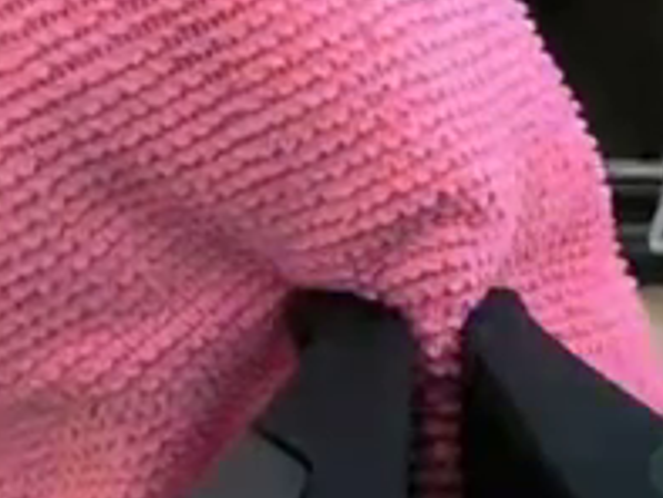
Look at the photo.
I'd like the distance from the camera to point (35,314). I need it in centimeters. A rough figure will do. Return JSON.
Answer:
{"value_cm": 10}
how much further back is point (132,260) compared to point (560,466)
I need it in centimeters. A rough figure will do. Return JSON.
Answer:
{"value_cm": 3}
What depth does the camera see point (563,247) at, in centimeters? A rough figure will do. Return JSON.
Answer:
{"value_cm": 11}
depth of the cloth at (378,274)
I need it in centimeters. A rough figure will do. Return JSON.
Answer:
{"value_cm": 10}
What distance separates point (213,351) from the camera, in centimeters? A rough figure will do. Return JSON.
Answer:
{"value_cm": 10}
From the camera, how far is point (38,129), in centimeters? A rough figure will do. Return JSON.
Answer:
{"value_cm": 10}
